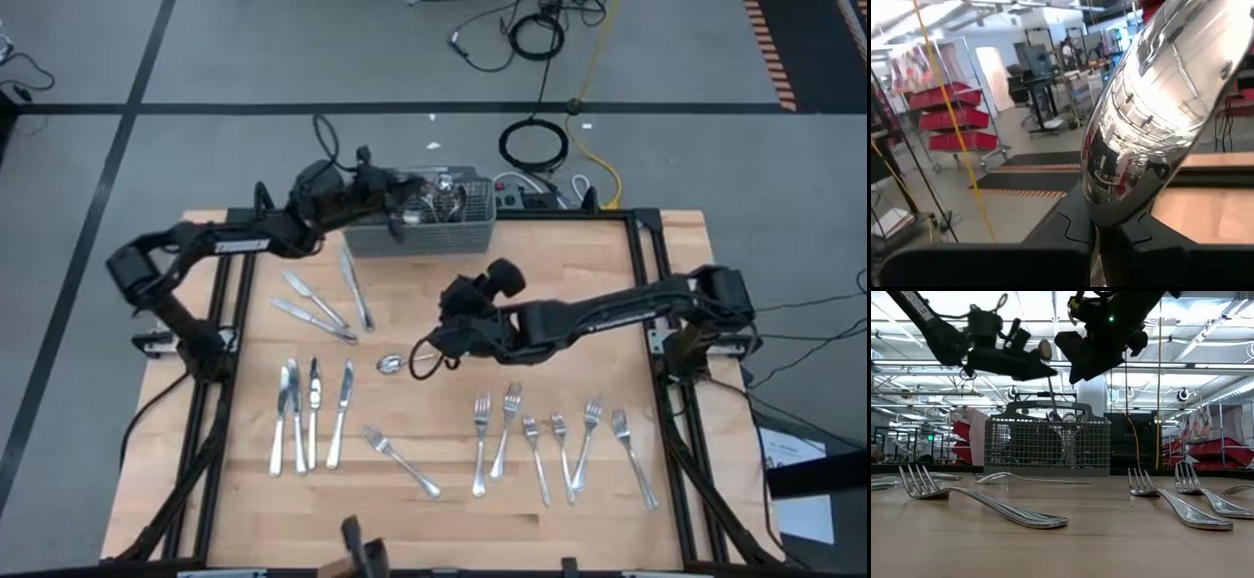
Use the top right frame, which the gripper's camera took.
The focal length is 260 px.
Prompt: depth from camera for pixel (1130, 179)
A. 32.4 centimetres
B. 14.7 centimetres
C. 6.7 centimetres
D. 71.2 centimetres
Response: C.

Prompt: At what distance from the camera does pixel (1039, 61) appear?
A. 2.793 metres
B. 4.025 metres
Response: B.

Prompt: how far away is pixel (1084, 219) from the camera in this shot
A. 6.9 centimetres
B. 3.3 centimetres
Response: A.

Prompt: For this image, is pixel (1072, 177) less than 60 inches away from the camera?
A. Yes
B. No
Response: B.

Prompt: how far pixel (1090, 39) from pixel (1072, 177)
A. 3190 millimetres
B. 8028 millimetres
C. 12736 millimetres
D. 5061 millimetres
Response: A.

